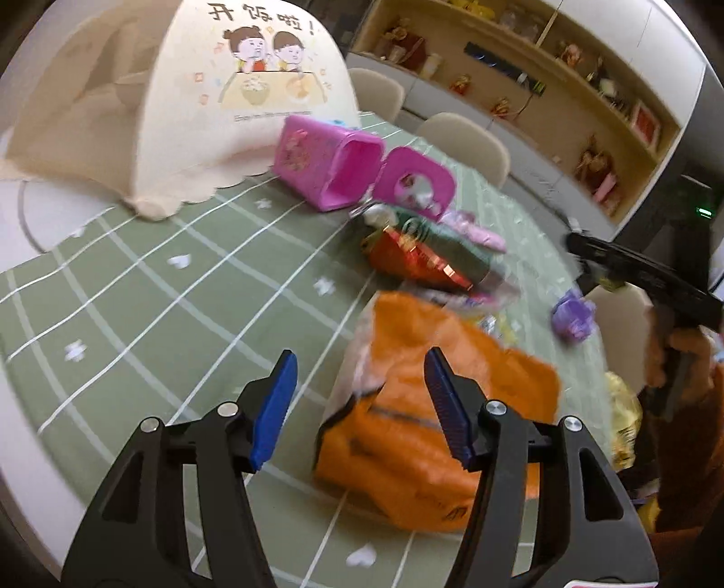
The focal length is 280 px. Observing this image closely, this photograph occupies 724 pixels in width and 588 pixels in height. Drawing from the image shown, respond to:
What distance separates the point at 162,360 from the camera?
0.394ft

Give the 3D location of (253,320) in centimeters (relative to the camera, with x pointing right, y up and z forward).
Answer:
(-6.5, -2.0, 16.1)

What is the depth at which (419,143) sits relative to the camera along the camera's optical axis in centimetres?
63.9

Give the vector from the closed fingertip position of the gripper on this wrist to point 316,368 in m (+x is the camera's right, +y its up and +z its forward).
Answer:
(-0.025, -0.013, 0.027)

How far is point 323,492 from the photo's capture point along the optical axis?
111mm

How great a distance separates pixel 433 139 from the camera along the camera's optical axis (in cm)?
93.2

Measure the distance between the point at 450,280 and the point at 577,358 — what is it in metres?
0.27

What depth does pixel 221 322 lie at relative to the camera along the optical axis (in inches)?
5.92

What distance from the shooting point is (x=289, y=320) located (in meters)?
0.17

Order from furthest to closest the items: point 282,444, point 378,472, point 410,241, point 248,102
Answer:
point 248,102 > point 410,241 > point 282,444 > point 378,472

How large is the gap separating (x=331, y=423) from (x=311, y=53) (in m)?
0.41

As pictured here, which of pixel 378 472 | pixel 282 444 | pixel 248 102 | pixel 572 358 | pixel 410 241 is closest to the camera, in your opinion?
pixel 378 472

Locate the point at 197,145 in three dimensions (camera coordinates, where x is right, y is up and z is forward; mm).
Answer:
(-151, 133, 202)

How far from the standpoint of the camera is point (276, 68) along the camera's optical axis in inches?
9.44

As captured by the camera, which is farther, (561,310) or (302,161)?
(561,310)

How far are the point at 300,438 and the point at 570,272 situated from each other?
1551mm

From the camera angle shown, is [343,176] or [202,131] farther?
[343,176]

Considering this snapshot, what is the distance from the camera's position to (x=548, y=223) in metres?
1.11

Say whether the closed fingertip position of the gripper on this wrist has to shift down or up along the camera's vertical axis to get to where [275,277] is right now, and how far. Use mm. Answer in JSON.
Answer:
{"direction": "up", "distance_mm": 42}

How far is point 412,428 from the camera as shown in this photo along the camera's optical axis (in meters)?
0.10

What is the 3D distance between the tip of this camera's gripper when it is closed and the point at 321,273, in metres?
0.09

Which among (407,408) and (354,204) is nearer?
(407,408)

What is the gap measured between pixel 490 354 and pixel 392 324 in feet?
0.21

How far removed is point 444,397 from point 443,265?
133 mm

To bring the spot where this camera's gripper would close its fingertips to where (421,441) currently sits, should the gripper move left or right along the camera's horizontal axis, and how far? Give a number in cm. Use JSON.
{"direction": "right", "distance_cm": 2.6}

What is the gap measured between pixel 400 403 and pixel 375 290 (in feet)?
0.38

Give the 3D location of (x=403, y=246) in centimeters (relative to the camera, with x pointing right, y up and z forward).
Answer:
(3.2, 3.0, 19.6)
